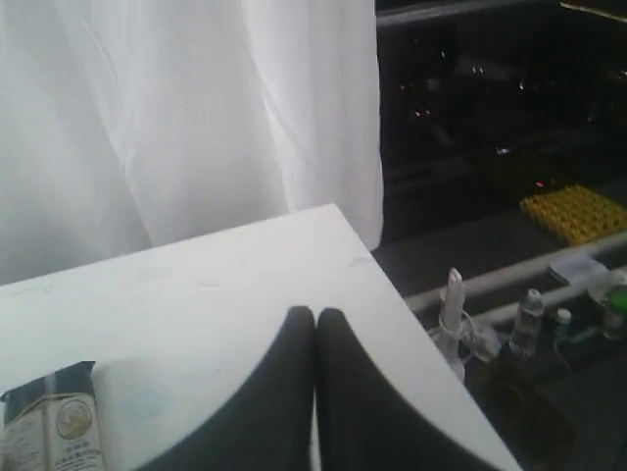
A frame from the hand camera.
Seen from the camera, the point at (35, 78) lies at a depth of 641 millimetres.
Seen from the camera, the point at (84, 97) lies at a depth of 674 millimetres.
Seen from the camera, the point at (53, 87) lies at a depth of 655 millimetres.
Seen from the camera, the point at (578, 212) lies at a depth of 2128 millimetres.
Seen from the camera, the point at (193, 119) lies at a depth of 745 millimetres.
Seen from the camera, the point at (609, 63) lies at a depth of 2419 millimetres.
